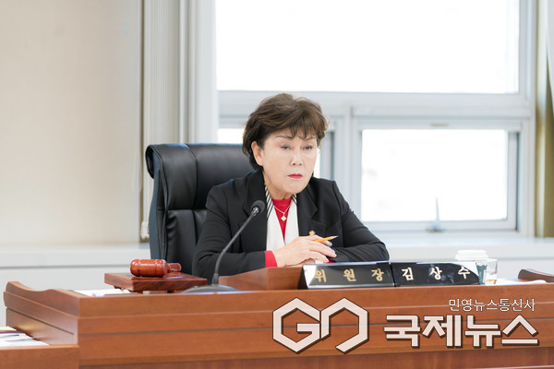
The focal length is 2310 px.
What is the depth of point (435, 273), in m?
5.624
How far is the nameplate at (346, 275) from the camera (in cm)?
557.0
